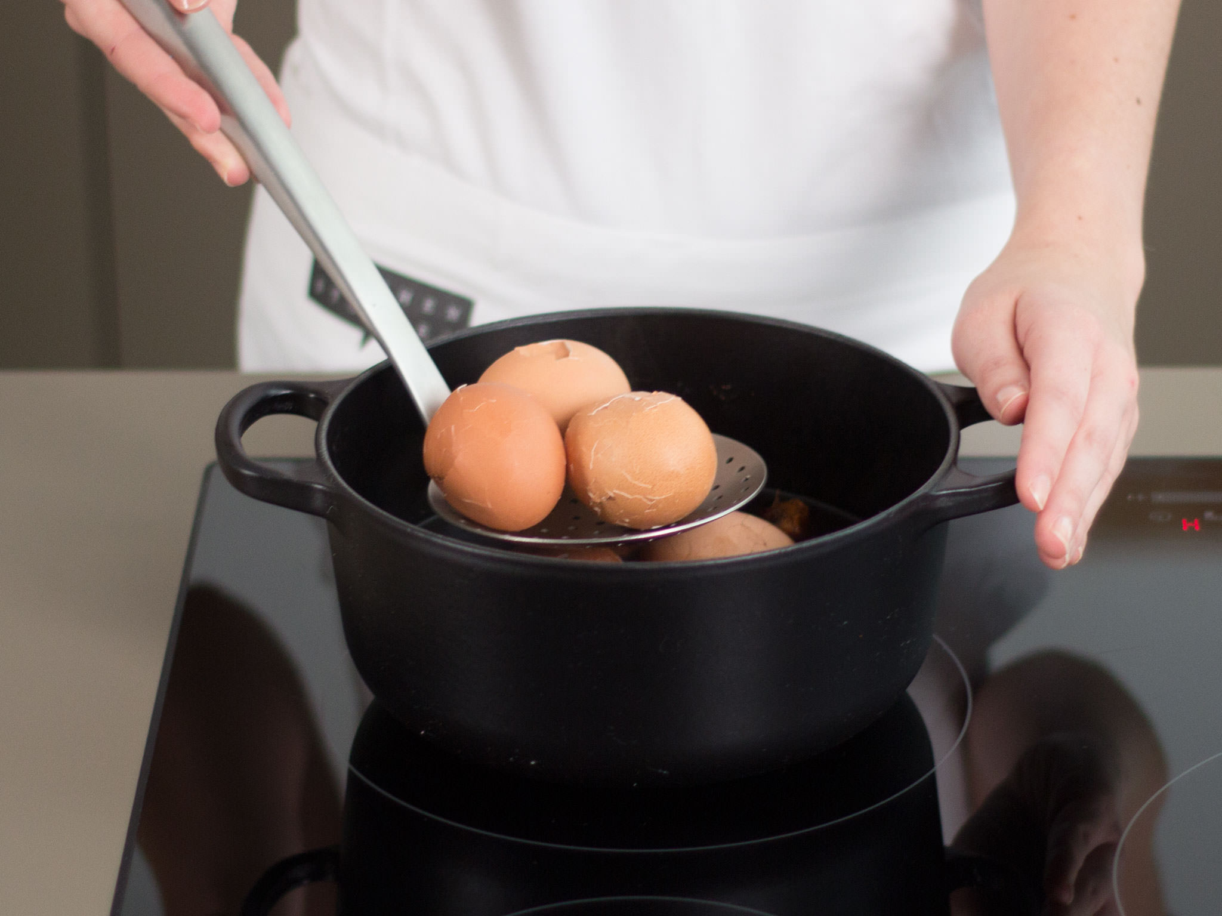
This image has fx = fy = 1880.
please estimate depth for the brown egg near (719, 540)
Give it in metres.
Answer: Around 0.664 metres.
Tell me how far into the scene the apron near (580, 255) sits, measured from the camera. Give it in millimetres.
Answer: Around 932 millimetres.
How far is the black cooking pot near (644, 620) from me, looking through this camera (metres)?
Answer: Around 0.539 metres.
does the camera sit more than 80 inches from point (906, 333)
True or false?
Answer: False.
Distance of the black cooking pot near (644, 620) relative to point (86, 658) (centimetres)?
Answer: Around 23.9 centimetres.
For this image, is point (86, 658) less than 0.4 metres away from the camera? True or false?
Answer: False.
